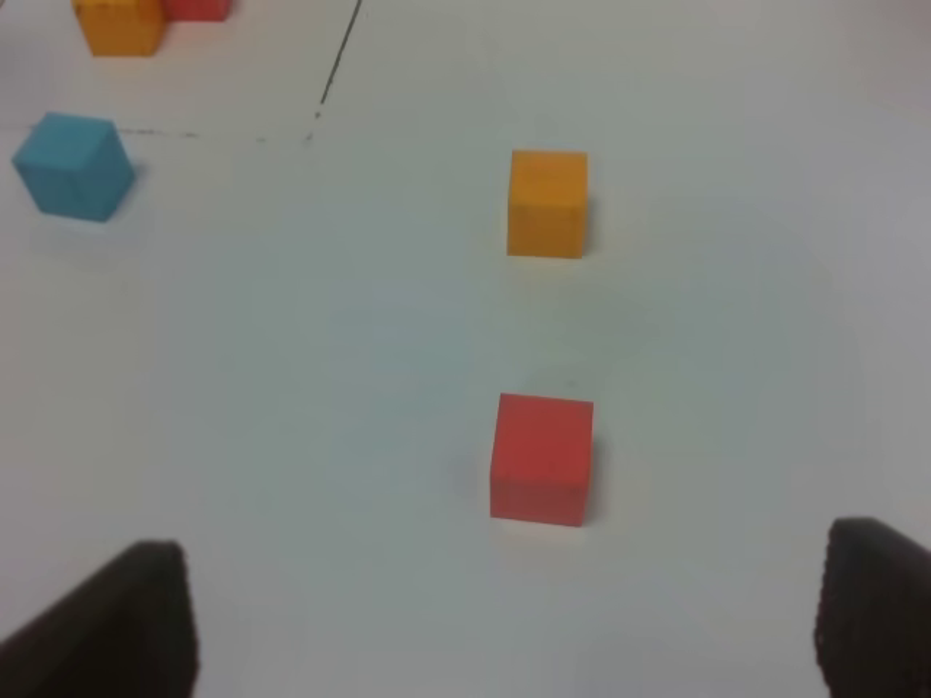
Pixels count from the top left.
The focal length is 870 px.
Query: If you cropped inward from the right edge of this photo, which would be cut off first, the red cube at pixel (541, 457) or the teal-blue cube at pixel (73, 166)?
Result: the red cube
Query: Going from the top of the image toward the bottom, which do you get to later: the red cube at pixel (541, 457) or the teal-blue cube at pixel (73, 166)?
Result: the red cube
Query: If a cursor moved straight across the picture from left to right, would it pass the orange cube at pixel (547, 207) before the teal-blue cube at pixel (73, 166)?
Result: no
